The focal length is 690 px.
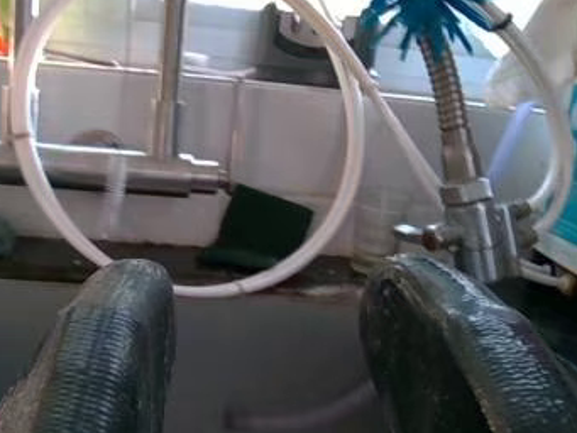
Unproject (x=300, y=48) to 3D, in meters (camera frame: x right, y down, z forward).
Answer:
(0.008, -0.128, 0.523)

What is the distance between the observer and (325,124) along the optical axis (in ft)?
1.655

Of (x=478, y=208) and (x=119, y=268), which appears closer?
(x=119, y=268)

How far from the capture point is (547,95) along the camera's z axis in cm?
39.6

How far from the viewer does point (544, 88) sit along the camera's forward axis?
39.5cm

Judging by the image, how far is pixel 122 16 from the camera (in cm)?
46.4

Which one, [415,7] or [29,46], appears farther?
[29,46]

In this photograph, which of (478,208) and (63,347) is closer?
(63,347)

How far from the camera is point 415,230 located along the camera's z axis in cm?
35.1

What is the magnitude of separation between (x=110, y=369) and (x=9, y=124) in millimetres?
394

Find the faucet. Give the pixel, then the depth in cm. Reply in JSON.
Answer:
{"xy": [173, 87], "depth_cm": 43.9}

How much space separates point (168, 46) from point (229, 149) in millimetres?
88

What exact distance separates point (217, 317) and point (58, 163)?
0.144 m

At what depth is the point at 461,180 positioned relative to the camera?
340 millimetres

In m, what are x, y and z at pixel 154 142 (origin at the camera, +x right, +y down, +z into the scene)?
(-0.089, -0.048, 0.442)

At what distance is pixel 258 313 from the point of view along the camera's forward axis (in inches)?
17.89

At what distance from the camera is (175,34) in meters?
0.430

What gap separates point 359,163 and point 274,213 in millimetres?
70
